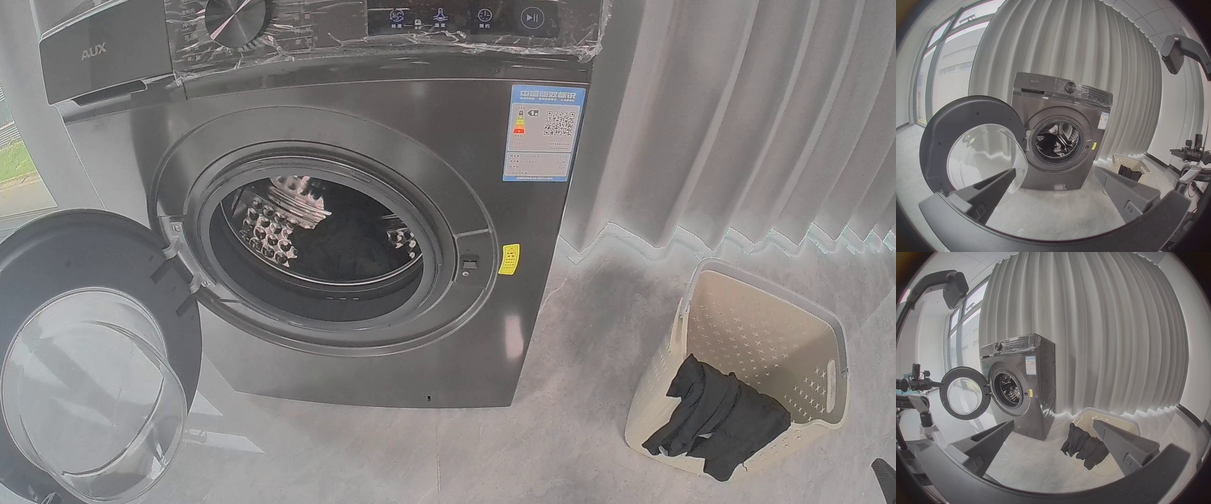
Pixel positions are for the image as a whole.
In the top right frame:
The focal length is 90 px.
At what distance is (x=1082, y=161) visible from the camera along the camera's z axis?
0.56 m

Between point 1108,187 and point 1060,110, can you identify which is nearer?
point 1108,187

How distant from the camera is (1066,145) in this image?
33.42 inches

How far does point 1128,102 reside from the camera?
3.144 feet

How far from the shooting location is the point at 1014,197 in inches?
19.69

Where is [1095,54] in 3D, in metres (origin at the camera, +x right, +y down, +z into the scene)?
(0.487, -0.812, 0.726)

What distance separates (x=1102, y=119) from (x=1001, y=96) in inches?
35.20

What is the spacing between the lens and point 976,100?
0.575 feet

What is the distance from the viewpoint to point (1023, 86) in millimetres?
388

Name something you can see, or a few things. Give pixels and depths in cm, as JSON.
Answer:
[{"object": "washing machine", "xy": [1053, 107], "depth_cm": 44.5}]

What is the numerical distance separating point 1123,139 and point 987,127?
5.529 feet

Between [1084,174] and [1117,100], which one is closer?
[1084,174]

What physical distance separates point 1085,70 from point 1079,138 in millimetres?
756

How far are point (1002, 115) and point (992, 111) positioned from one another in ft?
0.14

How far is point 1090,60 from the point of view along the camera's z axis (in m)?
0.73

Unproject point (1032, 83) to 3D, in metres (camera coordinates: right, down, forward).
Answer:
(-0.101, -0.213, 0.391)

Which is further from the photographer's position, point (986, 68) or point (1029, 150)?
point (986, 68)

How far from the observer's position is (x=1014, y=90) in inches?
15.56
